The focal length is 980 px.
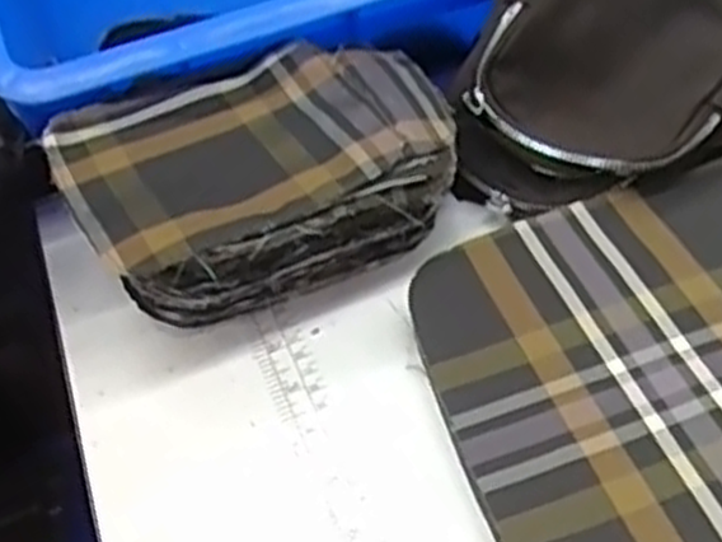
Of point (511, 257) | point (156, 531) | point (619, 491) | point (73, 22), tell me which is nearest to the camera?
point (619, 491)

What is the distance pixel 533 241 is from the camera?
1.415ft

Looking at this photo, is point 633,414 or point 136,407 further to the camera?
point 136,407

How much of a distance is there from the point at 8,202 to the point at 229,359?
0.181 meters

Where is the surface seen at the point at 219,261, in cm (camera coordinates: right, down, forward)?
(-6.0, -0.4, 41.7)

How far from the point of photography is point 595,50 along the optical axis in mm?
473

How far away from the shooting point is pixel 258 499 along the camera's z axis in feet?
1.249

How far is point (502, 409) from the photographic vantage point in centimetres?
37.1

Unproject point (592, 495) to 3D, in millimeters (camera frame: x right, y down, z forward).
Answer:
(81, 78, 338)

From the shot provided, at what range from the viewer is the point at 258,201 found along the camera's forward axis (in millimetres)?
425

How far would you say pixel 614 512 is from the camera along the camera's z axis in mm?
332

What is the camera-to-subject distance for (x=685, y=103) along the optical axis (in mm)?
453

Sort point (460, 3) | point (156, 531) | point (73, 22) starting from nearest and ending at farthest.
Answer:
point (156, 531), point (460, 3), point (73, 22)

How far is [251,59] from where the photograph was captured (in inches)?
19.74

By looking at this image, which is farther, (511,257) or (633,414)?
(511,257)

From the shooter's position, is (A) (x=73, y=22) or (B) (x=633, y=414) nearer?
(B) (x=633, y=414)

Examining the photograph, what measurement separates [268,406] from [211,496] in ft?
0.150

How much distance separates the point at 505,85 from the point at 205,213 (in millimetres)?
164

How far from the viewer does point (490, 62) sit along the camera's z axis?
0.479 meters

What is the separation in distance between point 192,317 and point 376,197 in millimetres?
100

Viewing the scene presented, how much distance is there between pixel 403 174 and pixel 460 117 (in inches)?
2.24

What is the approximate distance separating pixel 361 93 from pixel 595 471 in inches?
8.55

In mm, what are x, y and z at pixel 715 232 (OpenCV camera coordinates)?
(153, -17, 419)
